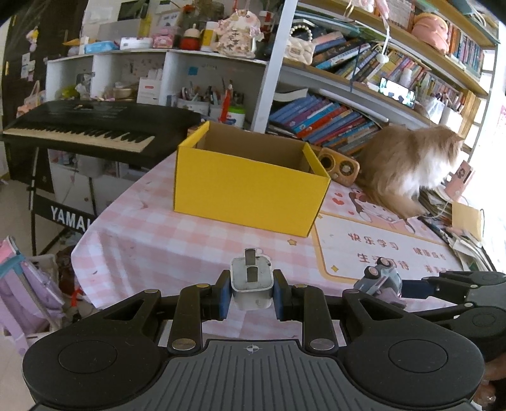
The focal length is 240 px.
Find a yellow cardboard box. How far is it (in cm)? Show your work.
Pixel: (257, 180)
Endpoints: (176, 163), (325, 194)
Size in the image = sqrt((325 - 176)^2 + (194 - 163)^2) = 152 px
Physical size: about 23.4 cm
Distance = focal length * physical size / size in the image = 240 * 23.4 / 152 = 36.9 cm
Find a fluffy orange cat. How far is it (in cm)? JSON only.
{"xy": [401, 160], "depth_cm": 61.4}
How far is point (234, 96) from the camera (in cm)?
91.0
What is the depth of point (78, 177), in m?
0.991
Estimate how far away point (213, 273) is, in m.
0.325
